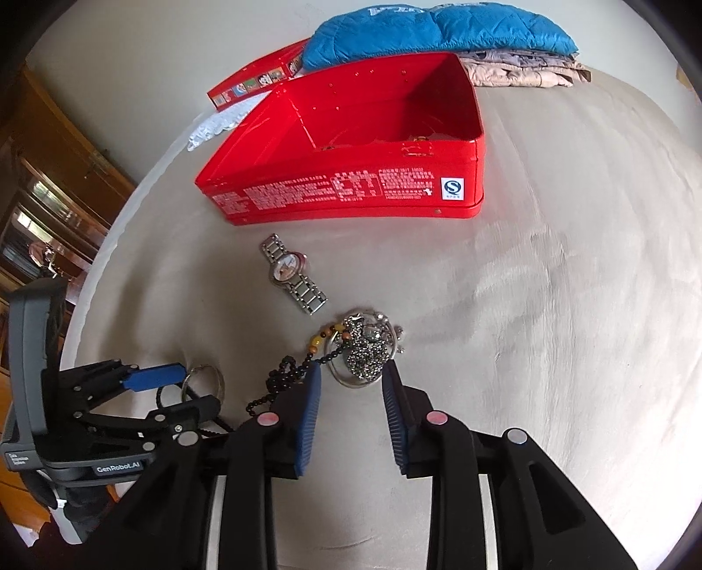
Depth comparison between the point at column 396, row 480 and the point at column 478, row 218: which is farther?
point at column 478, row 218
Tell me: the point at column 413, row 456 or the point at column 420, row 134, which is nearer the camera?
point at column 413, row 456
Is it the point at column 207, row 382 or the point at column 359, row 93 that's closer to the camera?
point at column 207, row 382
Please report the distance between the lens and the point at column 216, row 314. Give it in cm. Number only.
21.7
